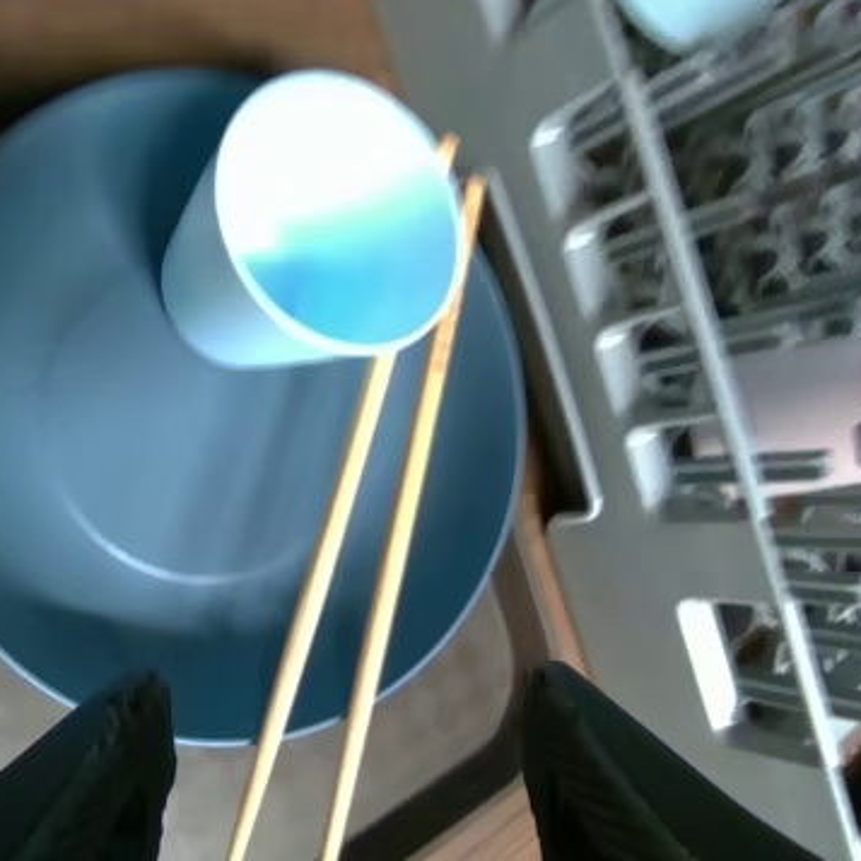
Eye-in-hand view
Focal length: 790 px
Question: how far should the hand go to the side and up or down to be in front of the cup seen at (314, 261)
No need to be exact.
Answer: Left 8 millimeters, then up 3 millimeters

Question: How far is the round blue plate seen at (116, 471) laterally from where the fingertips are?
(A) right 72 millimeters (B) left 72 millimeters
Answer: B

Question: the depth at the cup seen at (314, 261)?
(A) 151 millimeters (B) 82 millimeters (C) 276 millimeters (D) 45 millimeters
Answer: C

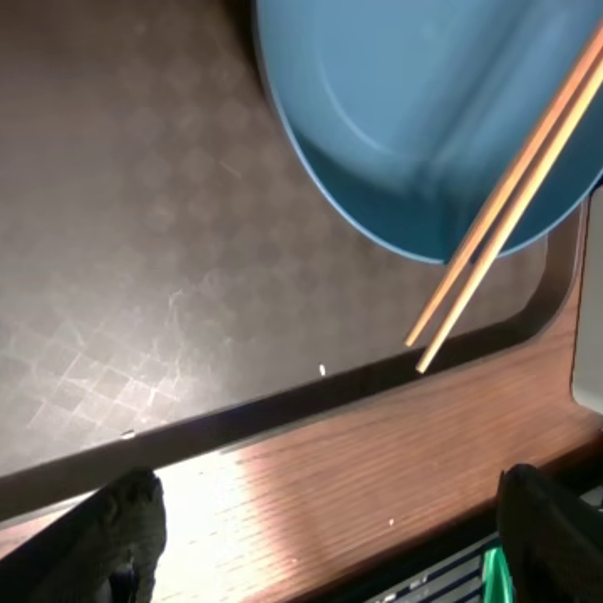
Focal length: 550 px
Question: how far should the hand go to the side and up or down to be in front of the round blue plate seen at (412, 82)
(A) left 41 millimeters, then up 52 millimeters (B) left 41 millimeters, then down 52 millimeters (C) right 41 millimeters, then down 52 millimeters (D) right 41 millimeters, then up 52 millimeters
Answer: D

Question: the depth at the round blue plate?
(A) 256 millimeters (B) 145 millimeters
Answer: A

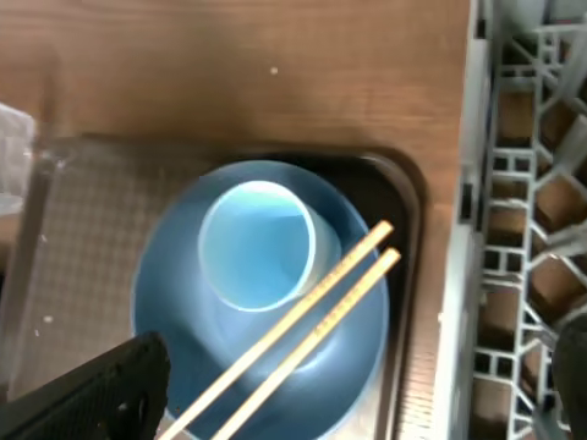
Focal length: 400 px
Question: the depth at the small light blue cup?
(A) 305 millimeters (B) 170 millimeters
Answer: A

